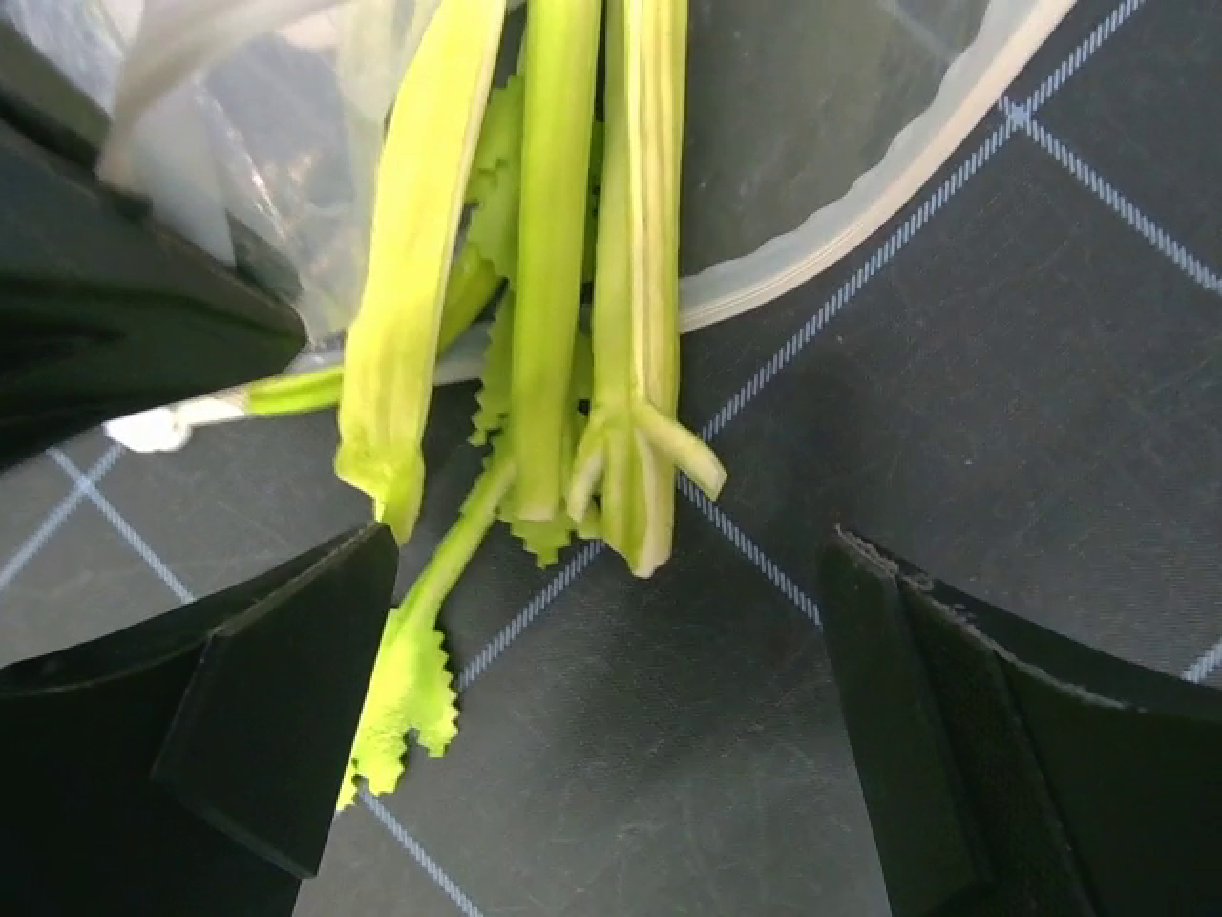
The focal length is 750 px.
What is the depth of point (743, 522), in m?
0.168
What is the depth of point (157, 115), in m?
0.077
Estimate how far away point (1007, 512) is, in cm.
16.2
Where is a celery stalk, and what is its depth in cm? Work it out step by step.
Pixel: (562, 33)
Endpoints: (521, 257), (583, 261)
Size in the image = √((583 − 521)² + (261 − 257)²) = 62 px
True size ≈ 1.3 cm
Depth = focal length × true size ÷ size in the image = 750 × 1.3 ÷ 62 = 15.7 cm
